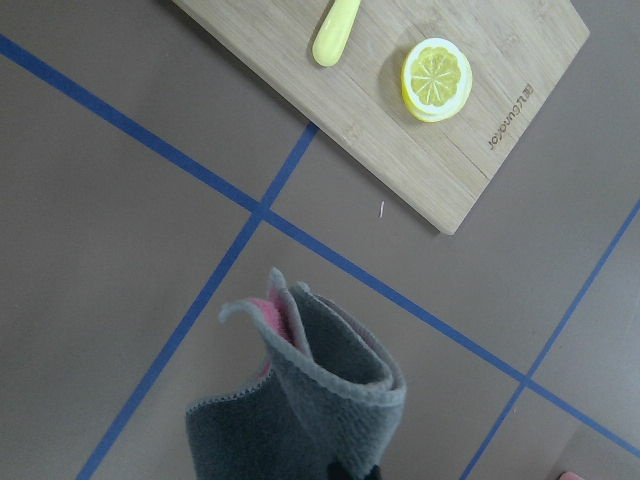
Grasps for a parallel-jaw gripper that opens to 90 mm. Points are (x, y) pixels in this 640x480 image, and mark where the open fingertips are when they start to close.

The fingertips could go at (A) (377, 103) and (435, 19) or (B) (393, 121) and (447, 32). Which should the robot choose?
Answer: B

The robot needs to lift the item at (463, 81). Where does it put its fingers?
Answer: [[425, 26], [429, 134]]

